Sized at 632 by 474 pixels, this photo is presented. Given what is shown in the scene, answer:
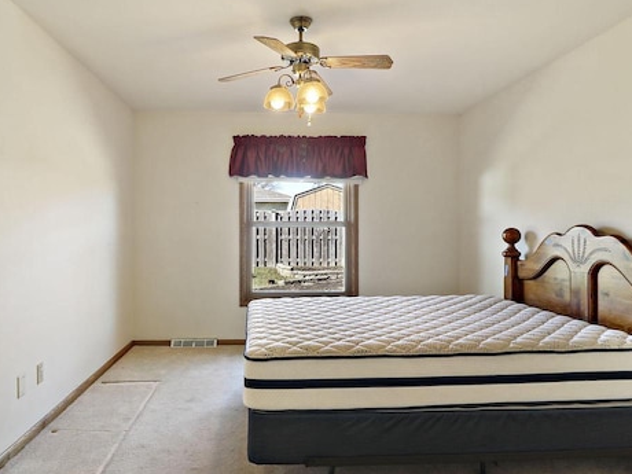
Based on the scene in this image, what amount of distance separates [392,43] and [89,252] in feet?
8.77

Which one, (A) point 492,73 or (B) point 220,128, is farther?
(B) point 220,128

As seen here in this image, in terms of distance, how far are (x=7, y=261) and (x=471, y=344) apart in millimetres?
2389

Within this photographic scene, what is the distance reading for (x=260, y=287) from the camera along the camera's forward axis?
15.3 ft

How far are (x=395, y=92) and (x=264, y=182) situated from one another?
62.4 inches

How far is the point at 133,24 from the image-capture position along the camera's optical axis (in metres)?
2.50

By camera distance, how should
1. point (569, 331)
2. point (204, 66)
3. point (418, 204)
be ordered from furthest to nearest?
point (418, 204)
point (204, 66)
point (569, 331)

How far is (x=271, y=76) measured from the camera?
3403 millimetres

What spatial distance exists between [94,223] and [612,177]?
361 centimetres

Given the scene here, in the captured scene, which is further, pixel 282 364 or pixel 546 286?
pixel 546 286

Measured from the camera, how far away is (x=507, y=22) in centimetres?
263

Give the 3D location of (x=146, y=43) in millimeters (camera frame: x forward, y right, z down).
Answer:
(2763, -1111, -1266)

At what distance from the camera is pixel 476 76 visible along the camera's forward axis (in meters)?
3.55

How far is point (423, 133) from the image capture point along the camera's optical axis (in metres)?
4.69

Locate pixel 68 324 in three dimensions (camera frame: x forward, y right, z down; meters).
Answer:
(2.89, -1.70, 0.60)

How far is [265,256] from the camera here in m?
4.69

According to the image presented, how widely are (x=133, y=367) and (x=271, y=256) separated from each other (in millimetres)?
1748

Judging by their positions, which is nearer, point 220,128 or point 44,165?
point 44,165

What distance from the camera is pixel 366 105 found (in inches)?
169

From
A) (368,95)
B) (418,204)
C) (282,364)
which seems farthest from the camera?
(418,204)

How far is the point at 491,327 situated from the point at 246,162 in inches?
111

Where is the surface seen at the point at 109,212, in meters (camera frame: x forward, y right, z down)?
(3.68, -1.80, -0.22)

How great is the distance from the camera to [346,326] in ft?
8.29
